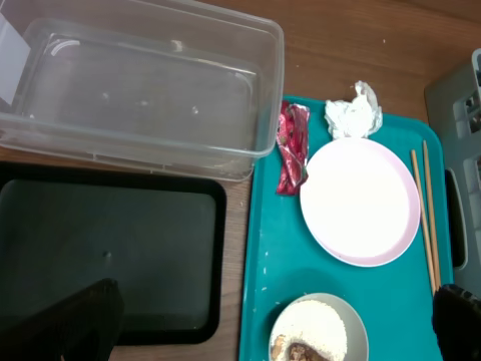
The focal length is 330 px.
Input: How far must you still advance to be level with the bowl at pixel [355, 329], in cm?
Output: Approximately 20.9 cm.
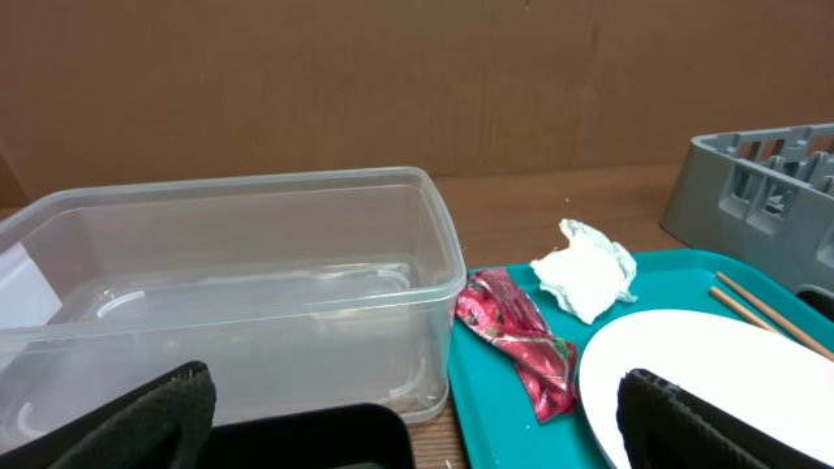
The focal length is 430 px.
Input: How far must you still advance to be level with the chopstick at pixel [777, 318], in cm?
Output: Approximately 20.7 cm.
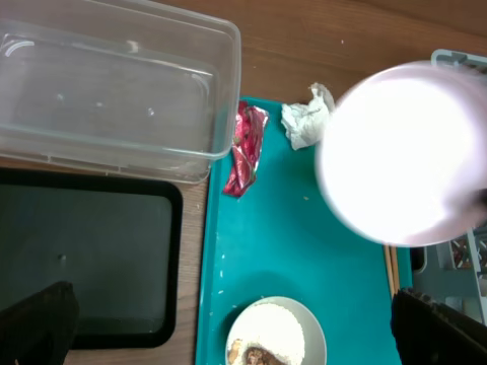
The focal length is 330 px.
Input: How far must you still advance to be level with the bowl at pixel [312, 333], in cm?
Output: Approximately 20.8 cm.
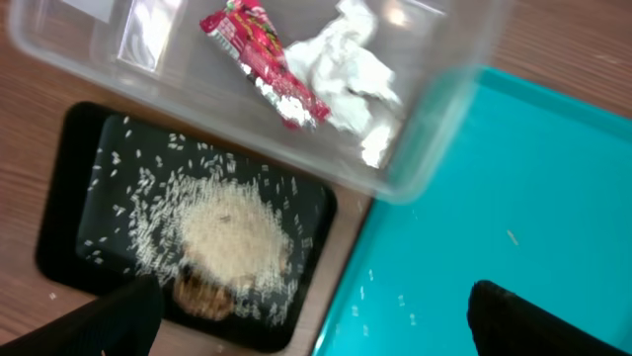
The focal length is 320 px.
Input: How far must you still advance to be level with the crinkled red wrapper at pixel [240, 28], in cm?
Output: Approximately 23.0 cm.
